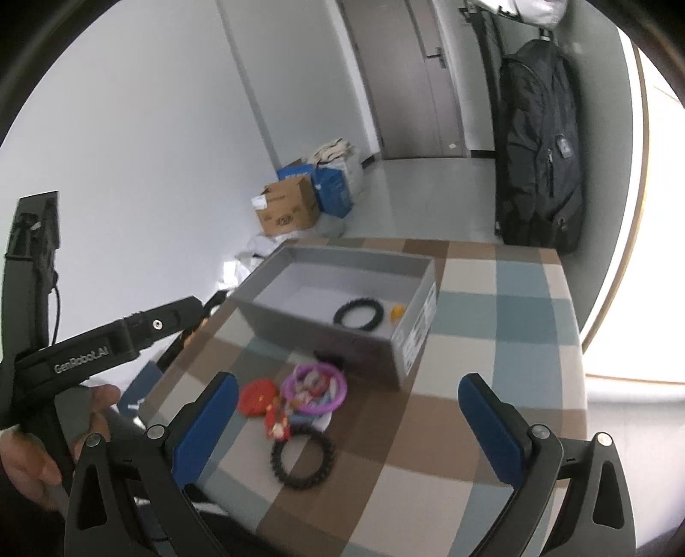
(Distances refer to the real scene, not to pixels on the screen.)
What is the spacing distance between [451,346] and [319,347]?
117 millimetres

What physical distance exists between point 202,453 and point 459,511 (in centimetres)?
15.5

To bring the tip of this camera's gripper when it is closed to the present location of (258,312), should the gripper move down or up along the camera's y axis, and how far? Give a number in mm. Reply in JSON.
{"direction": "up", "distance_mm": 22}

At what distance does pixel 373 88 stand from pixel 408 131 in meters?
0.55

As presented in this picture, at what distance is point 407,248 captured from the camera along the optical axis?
0.36m

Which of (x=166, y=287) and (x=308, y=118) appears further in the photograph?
(x=308, y=118)

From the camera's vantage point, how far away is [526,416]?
5.89 inches

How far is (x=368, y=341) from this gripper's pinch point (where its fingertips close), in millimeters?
49

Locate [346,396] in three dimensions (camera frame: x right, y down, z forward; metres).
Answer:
(-0.003, 0.083, 0.211)

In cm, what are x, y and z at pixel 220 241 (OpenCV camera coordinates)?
(-60.3, -26.7, 110.8)

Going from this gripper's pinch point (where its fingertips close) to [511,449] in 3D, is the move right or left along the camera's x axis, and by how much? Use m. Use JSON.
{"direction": "right", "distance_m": 0.047}

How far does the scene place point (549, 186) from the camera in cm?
32.0

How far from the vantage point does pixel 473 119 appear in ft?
5.71

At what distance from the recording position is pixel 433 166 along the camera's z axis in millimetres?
1979

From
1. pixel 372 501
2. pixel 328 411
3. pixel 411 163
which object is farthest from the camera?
pixel 411 163

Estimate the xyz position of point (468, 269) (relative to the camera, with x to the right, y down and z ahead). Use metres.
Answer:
(0.141, -0.035, 0.292)

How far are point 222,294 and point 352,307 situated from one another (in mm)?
1011

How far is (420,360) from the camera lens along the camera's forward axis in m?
0.22

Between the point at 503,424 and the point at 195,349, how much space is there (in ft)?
1.14

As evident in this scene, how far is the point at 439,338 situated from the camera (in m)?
0.23

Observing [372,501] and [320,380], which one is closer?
[372,501]

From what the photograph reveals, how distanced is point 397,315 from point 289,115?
1657mm

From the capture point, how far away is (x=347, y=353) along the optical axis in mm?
203

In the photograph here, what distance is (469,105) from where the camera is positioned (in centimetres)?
166.5

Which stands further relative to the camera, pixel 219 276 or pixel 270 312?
pixel 219 276

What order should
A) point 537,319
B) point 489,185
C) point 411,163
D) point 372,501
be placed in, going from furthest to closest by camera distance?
1. point 411,163
2. point 489,185
3. point 537,319
4. point 372,501

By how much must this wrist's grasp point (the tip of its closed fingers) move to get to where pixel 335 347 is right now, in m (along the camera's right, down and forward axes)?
(-0.012, 0.002, 0.077)
